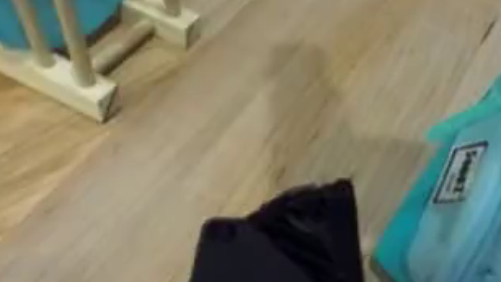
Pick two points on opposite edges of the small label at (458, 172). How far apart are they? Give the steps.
Real size ≈ 2.4 cm
Opposite edges: (447, 202), (471, 143)
Size in the image = √((471 - 447)² + (202 - 143)²) = 64 px
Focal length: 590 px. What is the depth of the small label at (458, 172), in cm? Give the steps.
Depth = focal length × real size / size in the image = 590 × 2.4 / 64 = 22.1 cm
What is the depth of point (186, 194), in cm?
27.1
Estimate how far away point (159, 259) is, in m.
0.249
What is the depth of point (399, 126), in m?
0.312
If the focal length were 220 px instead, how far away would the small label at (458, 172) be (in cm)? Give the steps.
Depth = focal length × real size / size in the image = 220 × 2.4 / 64 = 8.2 cm
